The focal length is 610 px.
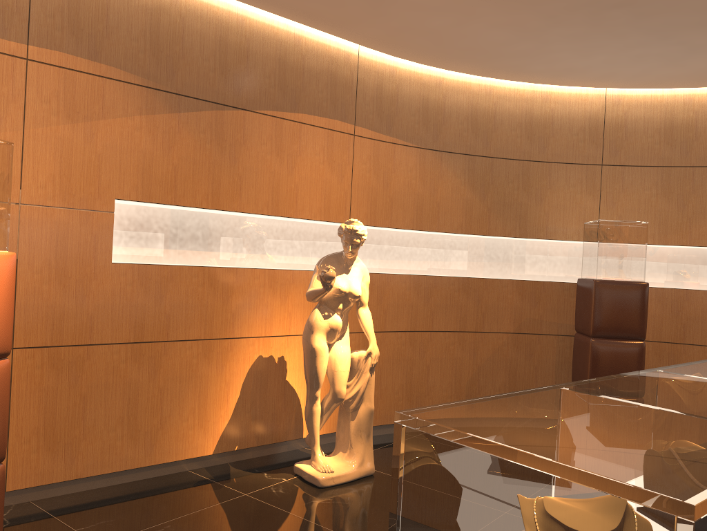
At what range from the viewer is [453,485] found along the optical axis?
118 cm

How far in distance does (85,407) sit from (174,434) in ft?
2.13

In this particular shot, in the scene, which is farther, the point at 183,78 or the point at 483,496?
the point at 183,78

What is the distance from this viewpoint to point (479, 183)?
228 inches

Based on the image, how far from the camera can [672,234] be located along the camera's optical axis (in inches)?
228

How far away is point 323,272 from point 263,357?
1.06 metres

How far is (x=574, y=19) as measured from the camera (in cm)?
429

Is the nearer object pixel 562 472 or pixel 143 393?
pixel 562 472

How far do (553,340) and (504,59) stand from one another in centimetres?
266

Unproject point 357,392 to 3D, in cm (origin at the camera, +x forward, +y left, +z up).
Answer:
(437, -3, -90)

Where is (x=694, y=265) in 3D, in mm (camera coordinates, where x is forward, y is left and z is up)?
(5737, -3193, -3)

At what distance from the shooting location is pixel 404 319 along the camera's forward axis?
18.1ft

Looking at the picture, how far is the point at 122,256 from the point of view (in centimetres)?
392

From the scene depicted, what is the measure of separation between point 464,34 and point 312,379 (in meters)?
2.82

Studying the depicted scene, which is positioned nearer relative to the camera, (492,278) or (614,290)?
(614,290)

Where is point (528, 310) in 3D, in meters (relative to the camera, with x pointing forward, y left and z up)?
(5.92, -1.69, -0.44)

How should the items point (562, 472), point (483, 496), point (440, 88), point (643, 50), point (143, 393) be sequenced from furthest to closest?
point (440, 88)
point (643, 50)
point (143, 393)
point (483, 496)
point (562, 472)

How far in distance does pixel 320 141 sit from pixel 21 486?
3.13 meters

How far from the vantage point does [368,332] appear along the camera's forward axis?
4.40 metres

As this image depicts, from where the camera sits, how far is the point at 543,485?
1036 millimetres

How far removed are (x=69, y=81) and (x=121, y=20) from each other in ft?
1.76

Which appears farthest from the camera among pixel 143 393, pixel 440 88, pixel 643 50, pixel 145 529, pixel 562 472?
pixel 440 88

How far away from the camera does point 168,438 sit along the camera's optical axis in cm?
417
